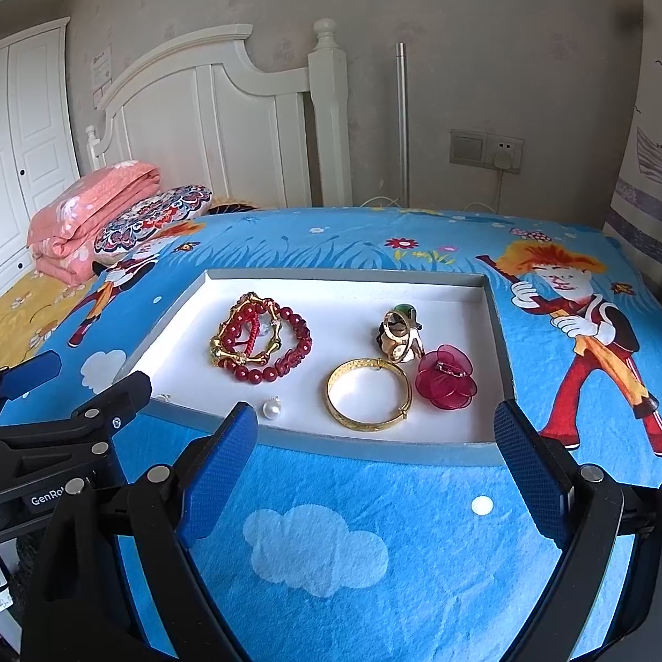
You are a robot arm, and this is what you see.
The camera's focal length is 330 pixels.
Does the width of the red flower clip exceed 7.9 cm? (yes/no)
no
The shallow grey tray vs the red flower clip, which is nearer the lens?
the shallow grey tray
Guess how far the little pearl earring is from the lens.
21.5 cm
